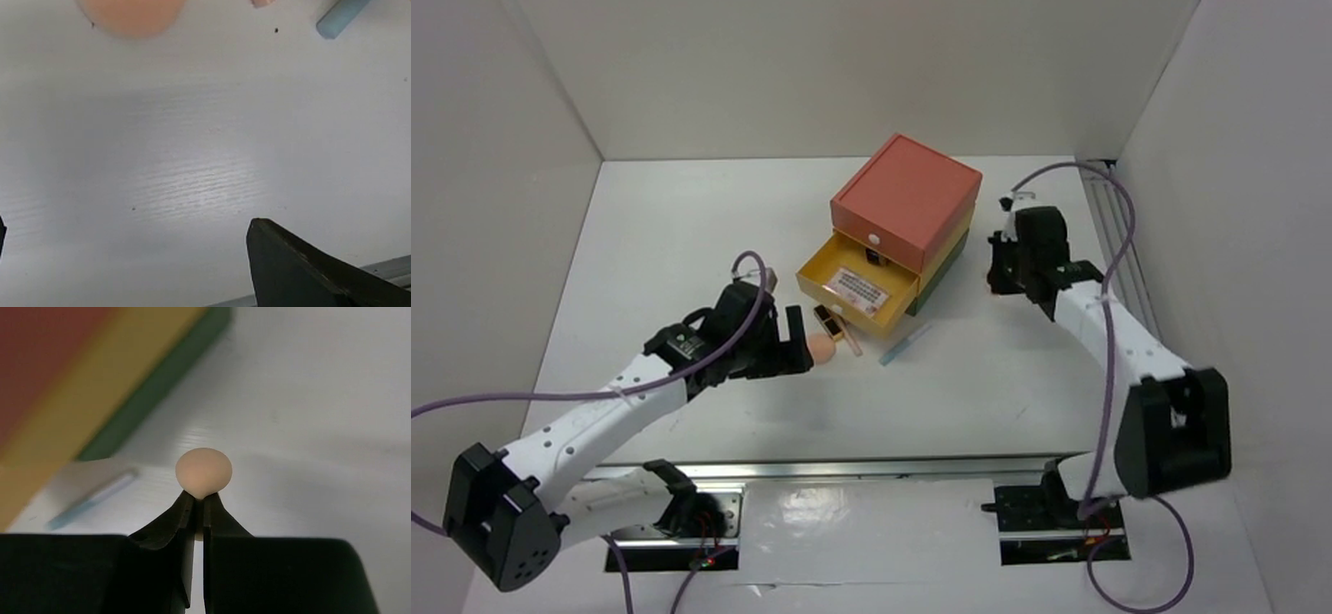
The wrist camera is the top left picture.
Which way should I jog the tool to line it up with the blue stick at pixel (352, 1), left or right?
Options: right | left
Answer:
right
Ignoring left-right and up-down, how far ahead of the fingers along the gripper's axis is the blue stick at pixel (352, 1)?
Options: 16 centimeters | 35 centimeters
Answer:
16 centimeters
